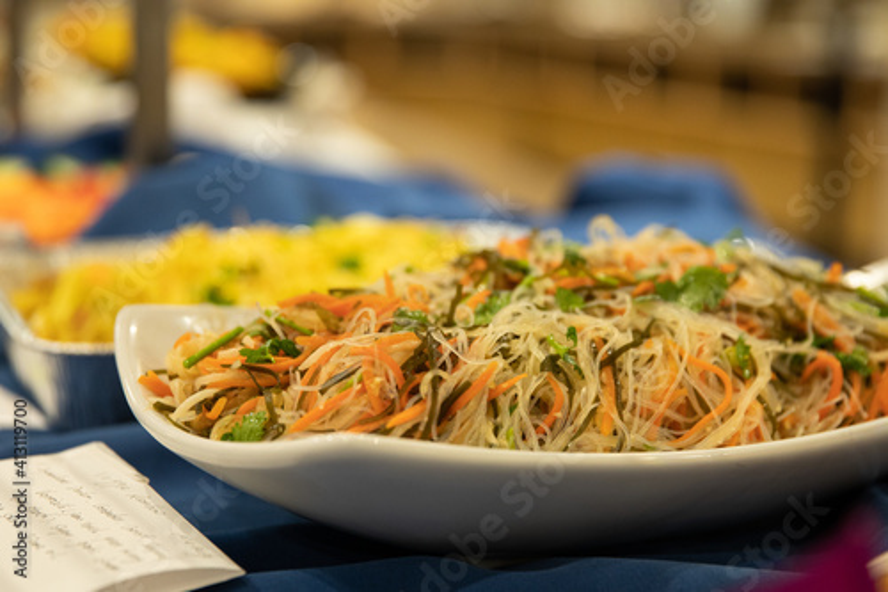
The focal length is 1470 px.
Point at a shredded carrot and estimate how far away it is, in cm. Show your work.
Pixel: (718, 408)
Edges: (698, 432), (713, 365)
Apparent span = sqrt((713 - 698)^2 + (432 - 365)^2) = 69 px
True span ≈ 2.7 cm
Distance from the camera = focal length * true span / apparent span = 1470 * 2.7 / 69 = 57.5 cm
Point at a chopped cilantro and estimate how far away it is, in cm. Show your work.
Pixel: (695, 288)
Edges: (658, 292), (727, 285)
Apparent span = sqrt((727 - 658)^2 + (292 - 285)^2) = 69 px
True span ≈ 3.0 cm
Distance from the camera = focal length * true span / apparent span = 1470 * 3.0 / 69 = 63.9 cm
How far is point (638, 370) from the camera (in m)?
0.583
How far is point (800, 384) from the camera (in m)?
0.613
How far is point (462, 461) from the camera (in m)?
0.511
